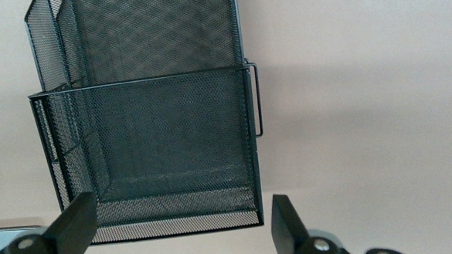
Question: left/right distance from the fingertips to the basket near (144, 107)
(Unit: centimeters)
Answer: 8.7 centimeters to the left

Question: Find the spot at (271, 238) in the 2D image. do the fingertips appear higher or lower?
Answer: higher

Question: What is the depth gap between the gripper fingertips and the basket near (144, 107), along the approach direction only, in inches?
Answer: 12.6 inches

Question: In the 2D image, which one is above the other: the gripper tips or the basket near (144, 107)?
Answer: the basket near (144, 107)

